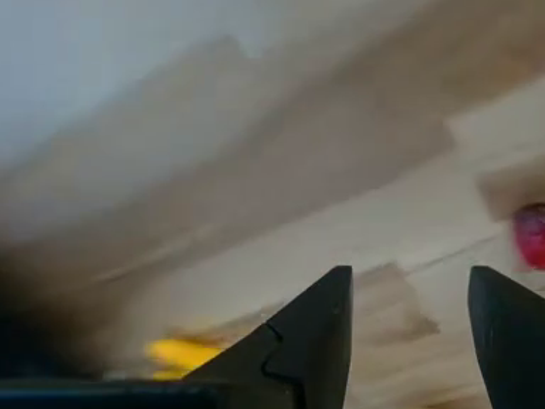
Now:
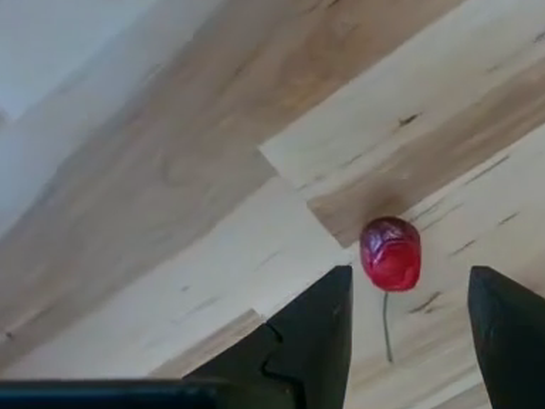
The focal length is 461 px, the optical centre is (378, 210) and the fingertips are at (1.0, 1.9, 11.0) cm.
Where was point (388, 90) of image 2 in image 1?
out of view
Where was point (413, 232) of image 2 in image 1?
out of view
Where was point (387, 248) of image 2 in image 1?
out of view
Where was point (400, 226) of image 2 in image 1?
out of view
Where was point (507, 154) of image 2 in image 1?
out of view
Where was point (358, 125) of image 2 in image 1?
[543, 116]
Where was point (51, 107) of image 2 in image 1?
[282, 55]
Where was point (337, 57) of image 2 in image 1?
out of view
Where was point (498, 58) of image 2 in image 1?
out of view
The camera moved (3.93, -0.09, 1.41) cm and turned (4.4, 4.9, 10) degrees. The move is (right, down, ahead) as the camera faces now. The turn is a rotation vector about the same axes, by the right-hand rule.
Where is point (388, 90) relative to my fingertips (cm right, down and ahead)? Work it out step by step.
Same point in image 1: out of view, so can't triangulate
Depth by eye ≈ 12.8 cm
Right of the camera = (x - centre x) * depth / focal length = (388 - 378) * 12.8 / 461 = 0.3 cm
Down from the camera = (y - centre y) * depth / focal length = (90 - 210) * 12.8 / 461 = -3.3 cm
Offset = (right, down, depth) - fingertips = (0.3, -3.3, 12.8) - (1.0, 1.9, 11.0) = (-0.7, -5.2, 1.8) cm
Would closing now pinch that exact spot? no
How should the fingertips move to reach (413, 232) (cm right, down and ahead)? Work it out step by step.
Same point in image 1: out of view, so can't triangulate
Depth by eye ≈ 13.9 cm
Right of the camera = (x - centre x) * depth / focal length = (413 - 378) * 13.9 / 461 = 1.1 cm
Down from the camera = (y - centre y) * depth / focal length = (232 - 210) * 13.9 / 461 = 0.7 cm
Offset = (right, down, depth) - fingertips = (1.1, 0.7, 13.9) - (1.0, 1.9, 11.0) = (0.1, -1.2, 2.9) cm
Would closing now pinch that exact spot? no
